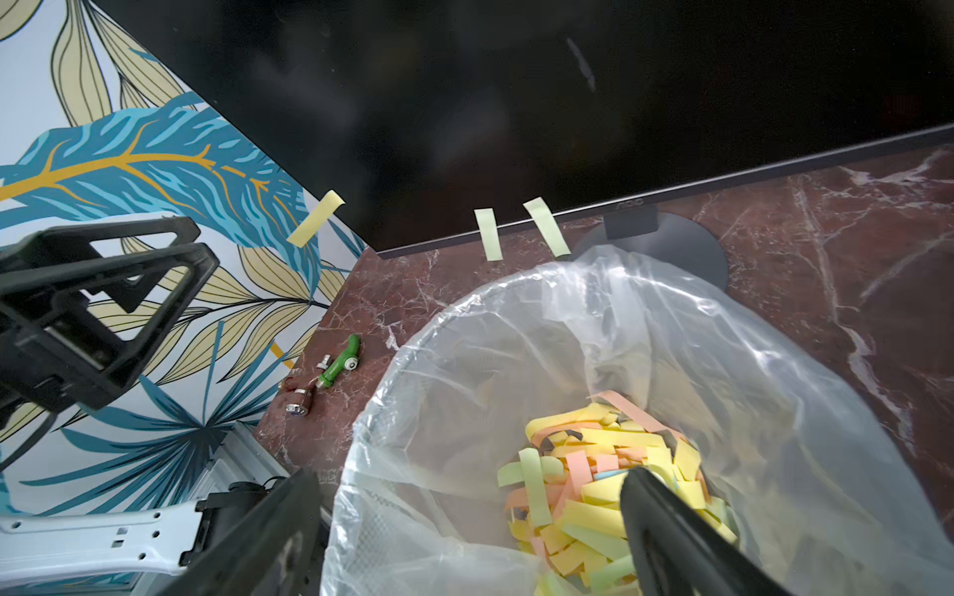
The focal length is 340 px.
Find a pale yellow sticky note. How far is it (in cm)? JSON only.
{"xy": [333, 201], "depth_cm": 36.6}
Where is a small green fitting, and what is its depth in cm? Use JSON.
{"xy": [349, 354], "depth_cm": 61.6}
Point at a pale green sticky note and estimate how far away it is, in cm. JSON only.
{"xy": [541, 518], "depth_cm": 32.6}
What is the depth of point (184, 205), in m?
0.569
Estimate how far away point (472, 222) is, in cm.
36.9
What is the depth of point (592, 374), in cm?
26.5
